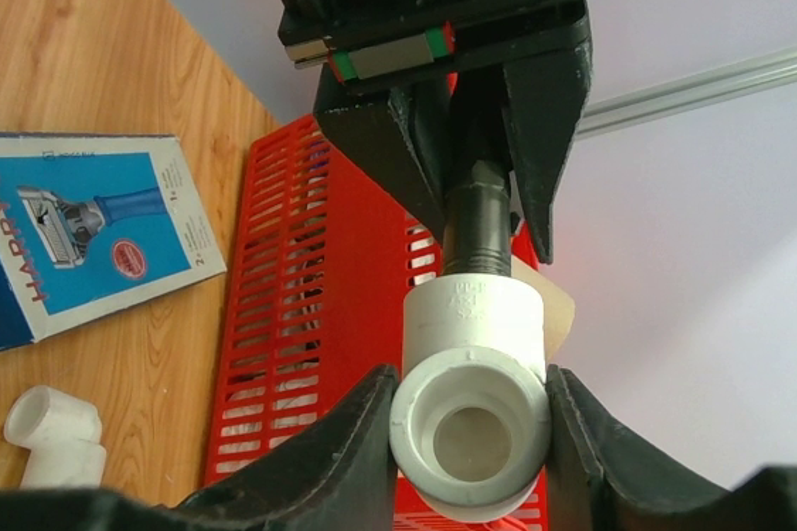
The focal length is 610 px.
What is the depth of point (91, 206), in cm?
38.5
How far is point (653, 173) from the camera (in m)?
0.784
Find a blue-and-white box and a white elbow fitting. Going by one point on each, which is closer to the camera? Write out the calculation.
Blue-and-white box: at (62, 218), depth ≈ 36.1 cm
White elbow fitting: at (472, 402), depth ≈ 13.8 cm
Depths: 13.8 < 36.1
Answer: white elbow fitting
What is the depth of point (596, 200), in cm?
79.5
